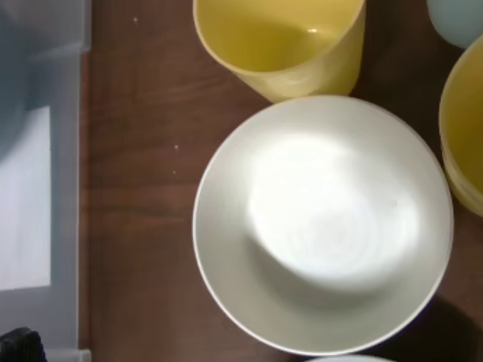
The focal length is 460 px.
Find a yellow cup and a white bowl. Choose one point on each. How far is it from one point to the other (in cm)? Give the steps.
Yellow cup: at (279, 2), depth ≈ 24.2 cm
White bowl: at (323, 211), depth ≈ 25.2 cm
Offset in the image plane ≈ 11.4 cm
Depth offset = 25.2 − 24.2 = 1.0 cm
Total distance = √(offset in the image plane² + depth offset²) = √(11.4² + 1.0²) = 11.4 cm
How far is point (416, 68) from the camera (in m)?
0.250
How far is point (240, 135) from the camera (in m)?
0.226
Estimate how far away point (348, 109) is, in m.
0.216
